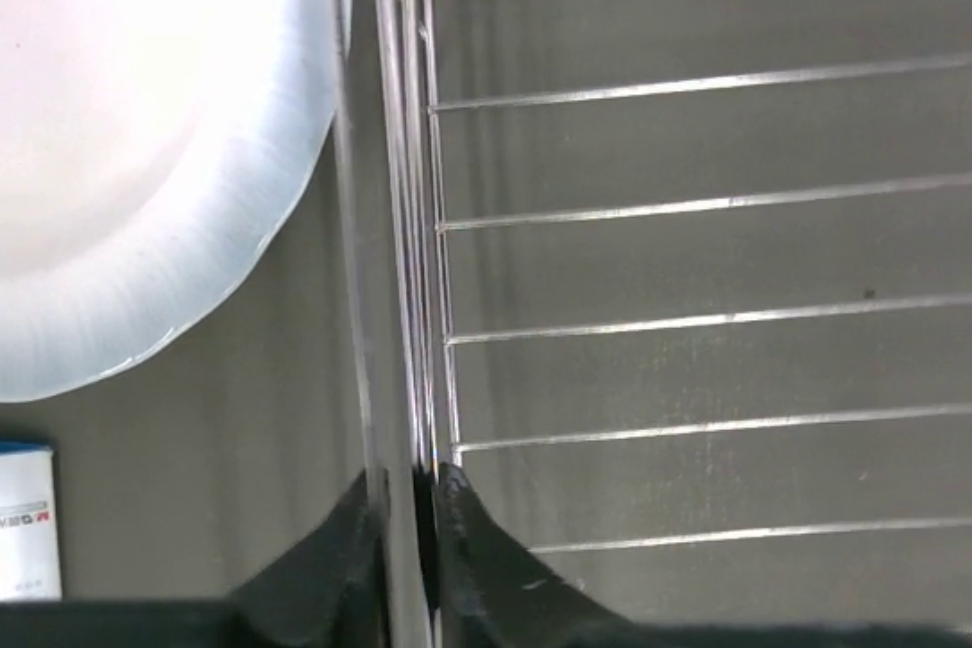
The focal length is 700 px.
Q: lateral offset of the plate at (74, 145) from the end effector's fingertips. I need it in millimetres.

Best guess: 94 millimetres to the left.

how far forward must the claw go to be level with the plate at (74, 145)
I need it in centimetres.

Around 9.3 centimetres forward.

